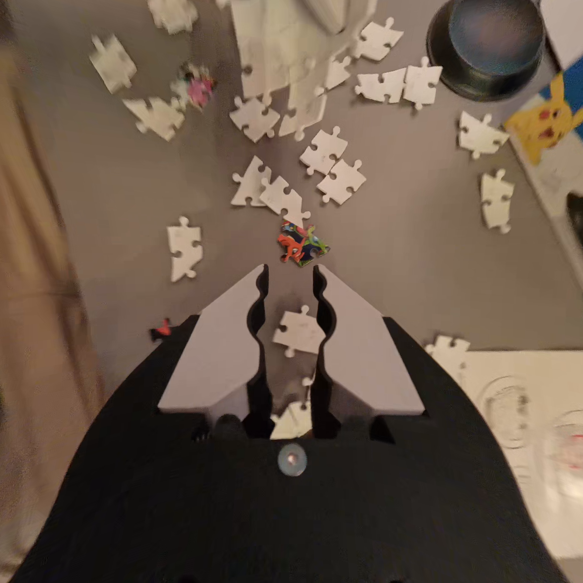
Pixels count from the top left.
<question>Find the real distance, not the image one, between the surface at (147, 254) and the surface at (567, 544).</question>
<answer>376 mm</answer>
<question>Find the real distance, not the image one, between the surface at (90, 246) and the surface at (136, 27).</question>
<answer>175 mm</answer>
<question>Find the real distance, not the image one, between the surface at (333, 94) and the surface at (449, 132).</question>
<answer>96 mm</answer>
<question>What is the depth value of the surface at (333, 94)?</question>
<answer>192 mm</answer>
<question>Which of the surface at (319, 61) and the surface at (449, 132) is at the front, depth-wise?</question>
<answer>the surface at (319, 61)</answer>
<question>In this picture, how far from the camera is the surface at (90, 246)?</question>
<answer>181 mm</answer>
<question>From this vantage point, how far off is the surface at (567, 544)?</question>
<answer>180 mm</answer>
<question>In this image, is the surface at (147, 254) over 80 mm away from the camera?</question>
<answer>yes</answer>
